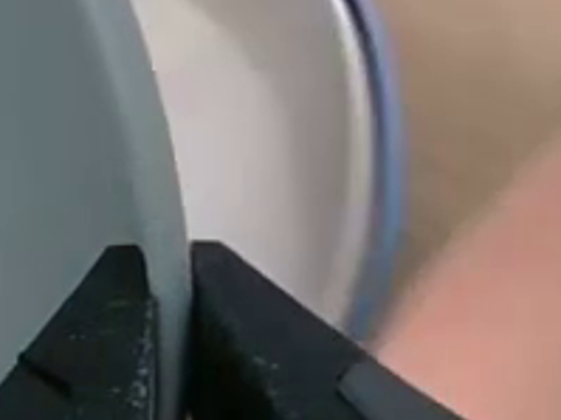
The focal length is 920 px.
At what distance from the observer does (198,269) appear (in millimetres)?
98

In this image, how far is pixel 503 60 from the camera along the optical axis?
20.7 centimetres

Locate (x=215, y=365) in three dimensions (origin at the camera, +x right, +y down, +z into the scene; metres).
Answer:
(-0.006, 0.014, 0.085)

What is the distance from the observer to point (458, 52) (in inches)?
8.38

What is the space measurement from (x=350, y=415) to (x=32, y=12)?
6.0cm

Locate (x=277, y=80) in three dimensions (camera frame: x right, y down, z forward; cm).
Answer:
(-0.1, -3.2, 22.8)

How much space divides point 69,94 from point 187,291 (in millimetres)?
28

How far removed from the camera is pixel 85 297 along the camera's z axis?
0.088 metres

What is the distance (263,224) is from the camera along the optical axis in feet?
0.730

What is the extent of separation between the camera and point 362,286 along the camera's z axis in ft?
0.647

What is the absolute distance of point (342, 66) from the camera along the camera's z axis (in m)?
0.210

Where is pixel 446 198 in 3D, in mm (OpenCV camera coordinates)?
(33, -3, 205)

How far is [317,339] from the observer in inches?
3.27

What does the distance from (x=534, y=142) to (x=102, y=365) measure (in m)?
0.141

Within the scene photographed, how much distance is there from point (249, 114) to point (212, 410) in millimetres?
152

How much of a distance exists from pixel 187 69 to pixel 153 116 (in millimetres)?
160

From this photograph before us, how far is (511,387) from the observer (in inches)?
6.10

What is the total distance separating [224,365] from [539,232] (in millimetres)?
83
